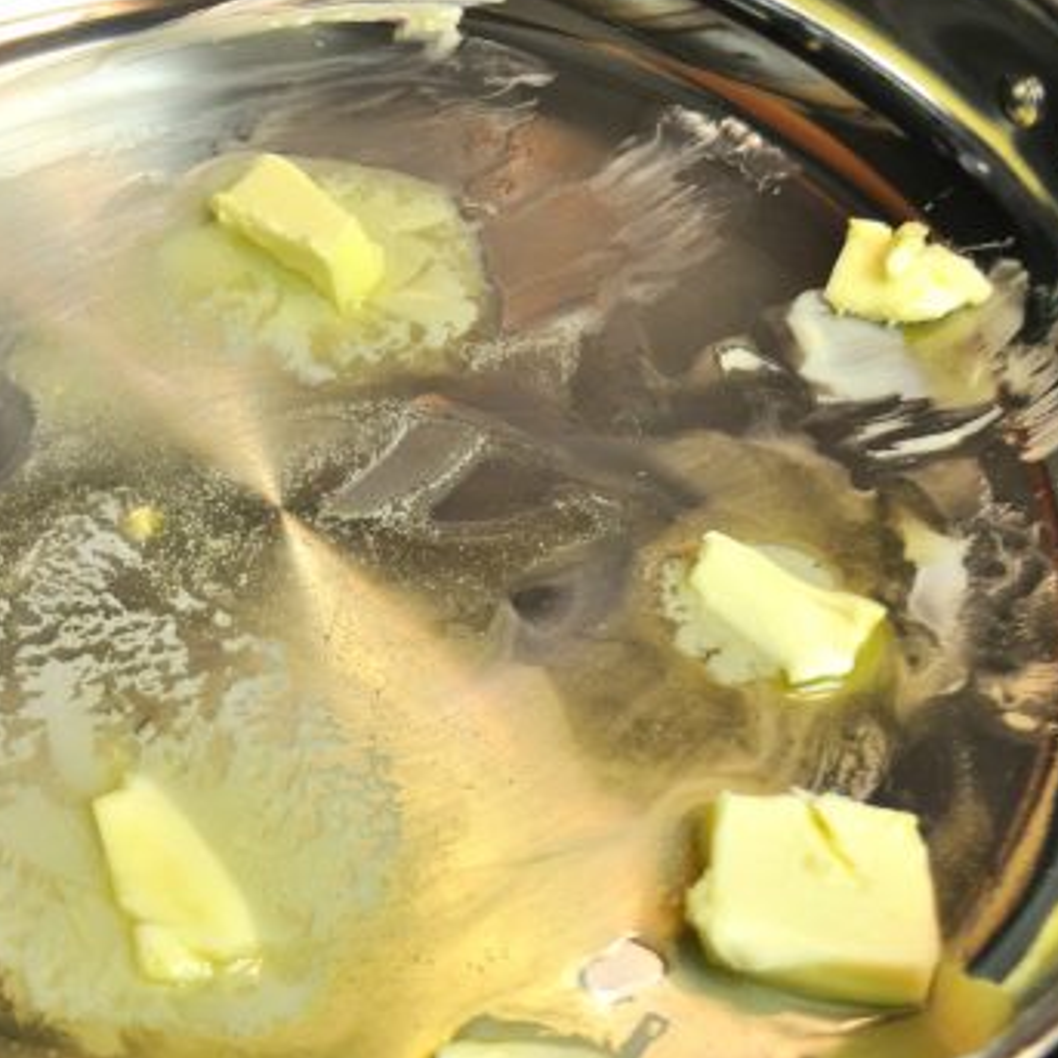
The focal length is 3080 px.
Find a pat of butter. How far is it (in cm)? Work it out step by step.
Location: (818, 899)
Edges: (701, 849), (939, 948)
Apparent size = √((939 − 701)² + (948 − 849)²) = 258 px
Actual size ≈ 3.7 cm
Depth = focal length × actual size / apparent size = 3080 × 3.7 / 258 = 44.2 cm
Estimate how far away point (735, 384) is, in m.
0.518
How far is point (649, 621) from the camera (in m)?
0.486
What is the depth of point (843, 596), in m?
0.482
